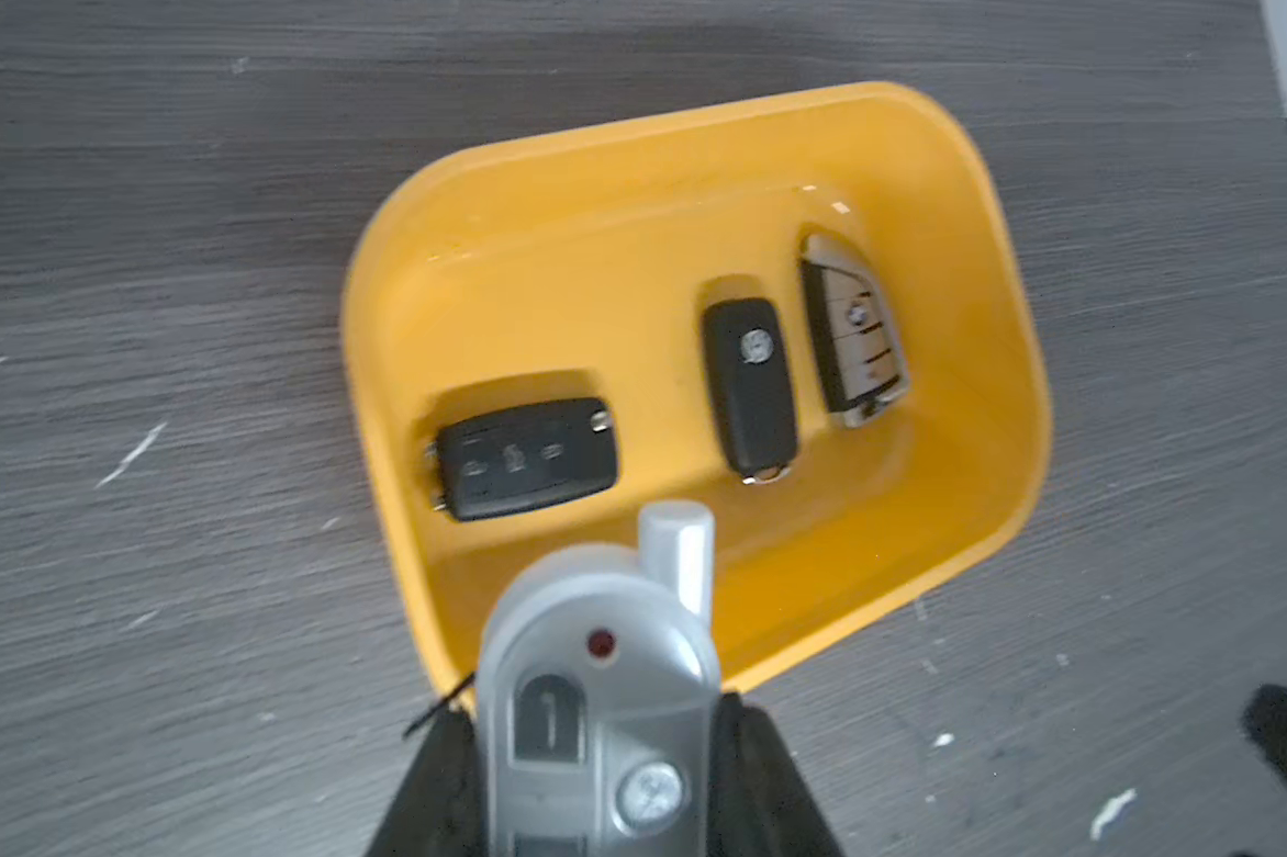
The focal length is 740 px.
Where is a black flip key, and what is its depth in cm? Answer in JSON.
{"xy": [527, 457], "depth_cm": 24.6}
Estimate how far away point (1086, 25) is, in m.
0.425
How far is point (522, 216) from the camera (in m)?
0.262
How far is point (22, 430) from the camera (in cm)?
21.6
